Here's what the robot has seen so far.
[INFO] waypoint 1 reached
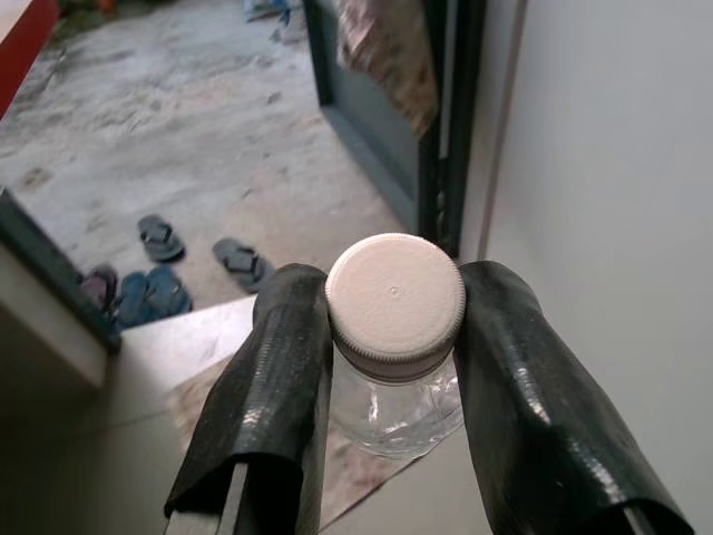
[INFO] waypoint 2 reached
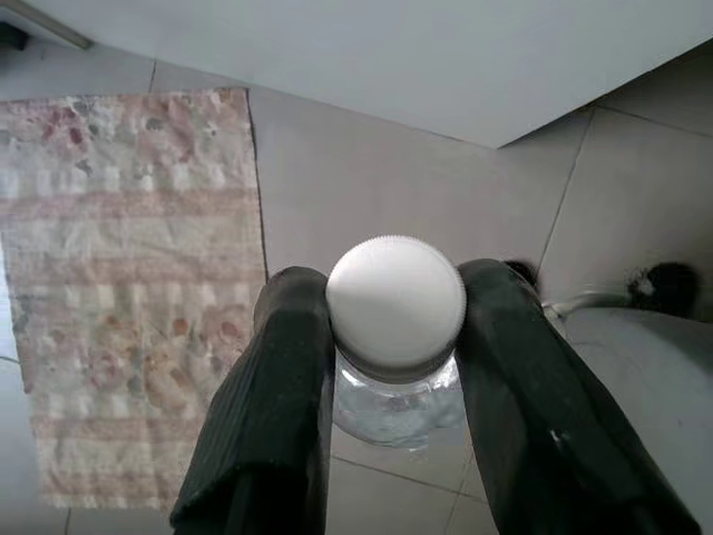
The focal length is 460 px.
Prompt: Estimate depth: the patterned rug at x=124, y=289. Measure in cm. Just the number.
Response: 69.1

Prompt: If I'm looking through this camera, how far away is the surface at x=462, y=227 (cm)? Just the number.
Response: 63.5

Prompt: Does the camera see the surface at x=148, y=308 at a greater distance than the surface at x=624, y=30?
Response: yes

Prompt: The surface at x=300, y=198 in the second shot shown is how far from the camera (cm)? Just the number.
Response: 65.0

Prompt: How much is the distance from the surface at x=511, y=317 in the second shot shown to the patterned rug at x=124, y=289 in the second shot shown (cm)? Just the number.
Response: 72.9

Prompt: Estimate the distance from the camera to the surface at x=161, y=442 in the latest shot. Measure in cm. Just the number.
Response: 71.9

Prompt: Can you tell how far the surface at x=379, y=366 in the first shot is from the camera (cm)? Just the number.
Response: 8.3

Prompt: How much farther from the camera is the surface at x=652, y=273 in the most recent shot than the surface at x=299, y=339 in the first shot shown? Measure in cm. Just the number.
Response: 55.3

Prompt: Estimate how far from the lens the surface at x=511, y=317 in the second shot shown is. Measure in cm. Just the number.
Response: 7.2

